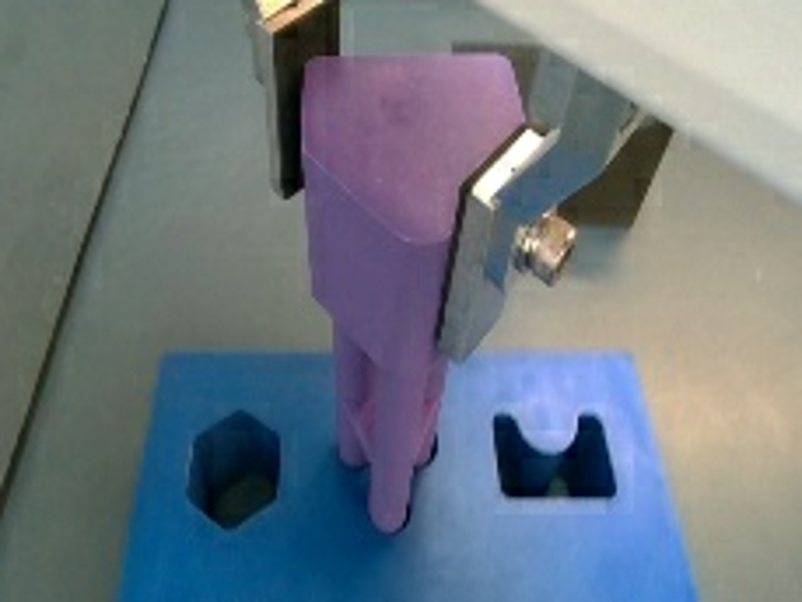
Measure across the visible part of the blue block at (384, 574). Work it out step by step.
Physical size ~ 22.2 cm
Opposite edges: (127, 574), (688, 574)
Apparent size = 688 - 127 = 561 px
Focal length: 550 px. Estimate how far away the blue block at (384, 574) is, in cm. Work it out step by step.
Depth = focal length * physical size / apparent size = 550 * 22.2 / 561 = 21.8 cm
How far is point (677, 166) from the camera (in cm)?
38.9
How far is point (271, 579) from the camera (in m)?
0.217
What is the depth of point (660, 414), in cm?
30.2
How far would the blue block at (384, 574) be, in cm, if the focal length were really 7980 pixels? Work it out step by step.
Depth = focal length * physical size / apparent size = 7980 * 22.2 / 561 = 315.8 cm
